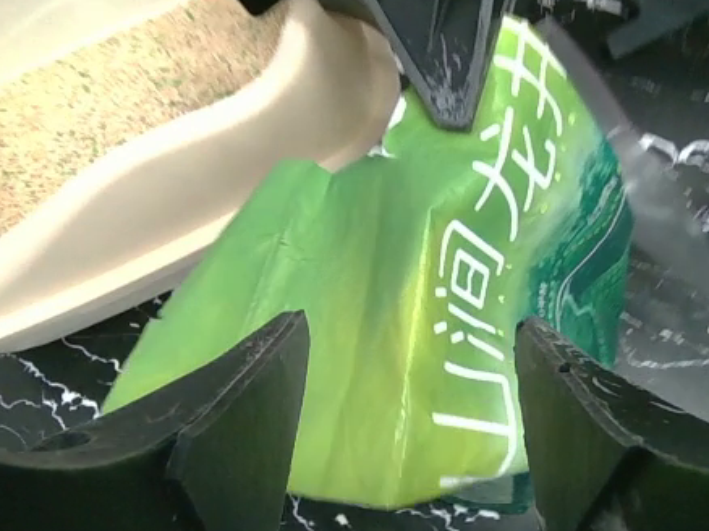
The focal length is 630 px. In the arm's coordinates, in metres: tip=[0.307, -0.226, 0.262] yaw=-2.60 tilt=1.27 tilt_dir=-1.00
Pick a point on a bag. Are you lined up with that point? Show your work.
Bag: at (431, 310)
Going straight down, the gripper lands at: (429, 378)
Gap right in the picture ≈ 0.001 m
Gap up in the picture ≈ 0.021 m
Picture right, in the arm's axes = (cos(yaw), sin(yaw)) = (cos(-2.60), sin(-2.60)) = (-0.857, -0.516)
Picture up, in the arm's axes = (-sin(yaw), cos(yaw)) = (0.516, -0.857)
Move = gap right × picture right + gap up × picture up = 0.001 × (-0.857, -0.516) + 0.021 × (0.516, -0.857) = (0.010, -0.019) m
Target = tip + move = (0.307, -0.226) + (0.010, -0.019) = (0.317, -0.245) m
Length of the move = √(0.010² + (-0.019)²) = 0.021 m
Lined up (within 0.02 m)? 0.021 ≥ 0.02, so no
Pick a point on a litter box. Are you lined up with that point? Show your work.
Litter box: at (140, 237)
Going straight down, the gripper lands at: (429, 378)
Gap right in the picture ≈ -0.168 m
Gap up in the picture ≈ 0.100 m
Picture right, in the arm's axes = (cos(yaw), sin(yaw)) = (cos(-2.60), sin(-2.60)) = (-0.857, -0.516)
Picture up, in the arm's axes = (-sin(yaw), cos(yaw)) = (0.516, -0.857)
Move = gap right × picture right + gap up × picture up = -0.168 × (-0.857, -0.516) + 0.100 × (0.516, -0.857) = (0.196, 0.001) m
Target = tip + move = (0.307, -0.226) + (0.196, 0.001) = (0.503, -0.225) m
Length of the move = √(0.196² + 0.001²) = 0.196 m
Lined up (within 0.02 m)? 0.196 ≥ 0.02, so no
